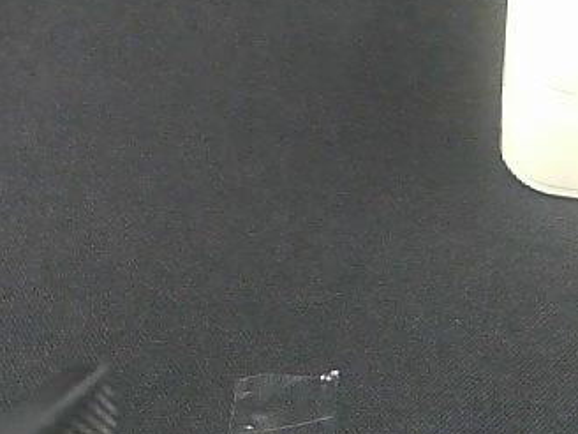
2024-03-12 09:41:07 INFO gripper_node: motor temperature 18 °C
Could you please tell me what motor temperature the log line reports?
The log line reports a motor temperature of 18 °C.
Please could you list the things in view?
Dark surface, pale rounded object, clear plastic-like piece, dark ridged tip
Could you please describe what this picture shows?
A dark, woven-looking surface is seen with part of a pale, rounded object at the upper right, a small clear piece of plastic-like material near the bottom, and a blurry dark ridged tip at the lower left.
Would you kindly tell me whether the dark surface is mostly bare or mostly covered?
The dark surface is mostly bare.
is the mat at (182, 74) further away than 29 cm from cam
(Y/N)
Y.
